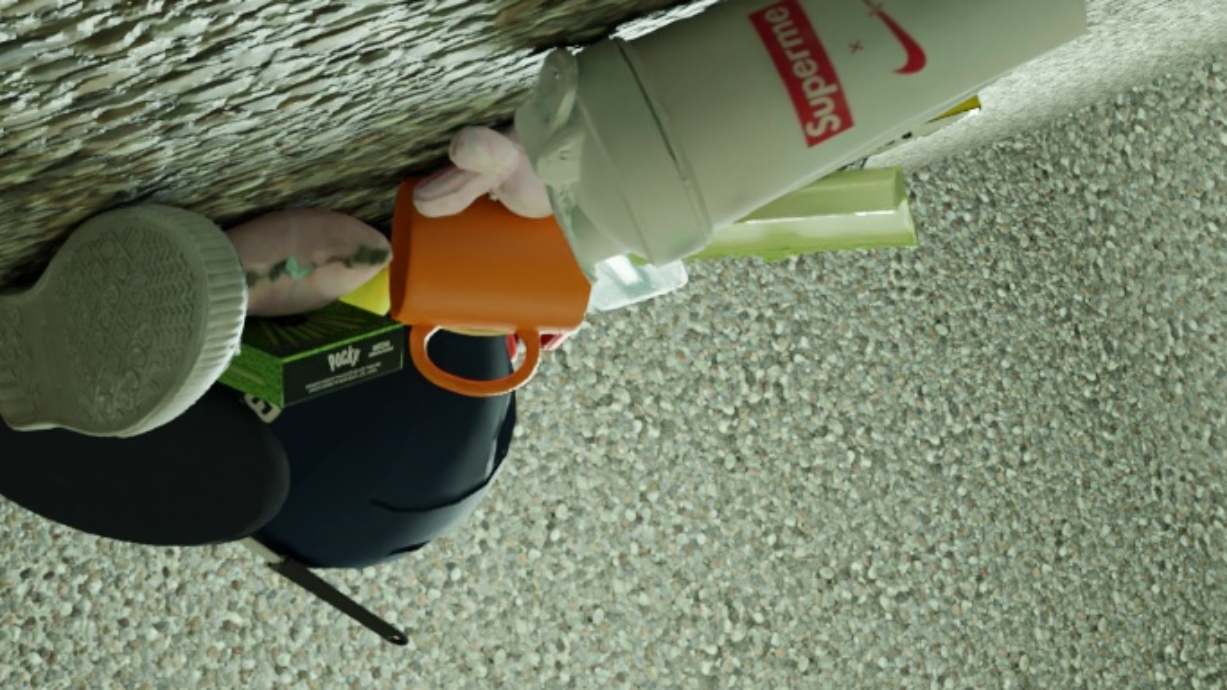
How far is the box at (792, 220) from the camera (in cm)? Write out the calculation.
Edges: (693, 255), (915, 231)
True span ≈ 13.6 cm
Apparent span = √((915 − 693)² + (255 − 231)²) = 223 px
Focal length ≈ 1650 px
Depth = focal length × true span ÷ apparent span = 1650 × 13.6 ÷ 223 = 100.6 cm
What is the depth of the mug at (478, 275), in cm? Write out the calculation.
Edges: (489, 198), (489, 396)
True span ≈ 10.4 cm
Apparent span = 396 − 198 = 198 px
Depth = focal length × true span ÷ apparent span = 1650 × 10.4 ÷ 198 = 86.7 cm
